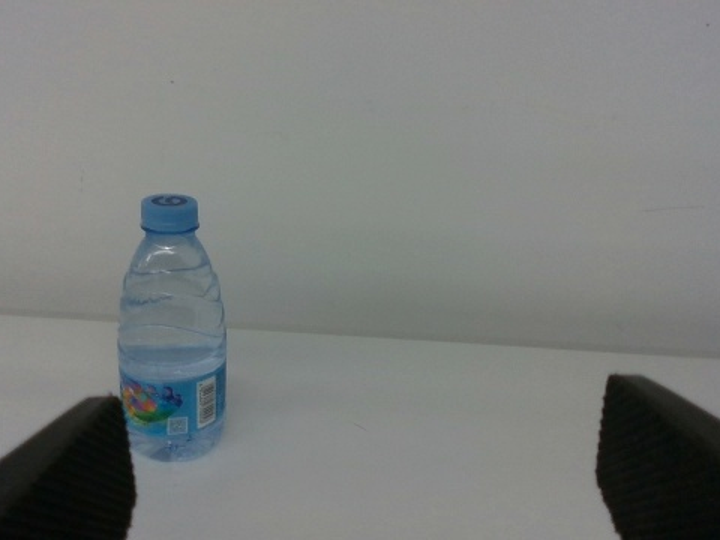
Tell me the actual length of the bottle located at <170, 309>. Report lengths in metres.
0.167 metres
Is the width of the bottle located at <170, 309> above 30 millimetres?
Yes
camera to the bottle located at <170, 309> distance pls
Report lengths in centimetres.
41.6 centimetres
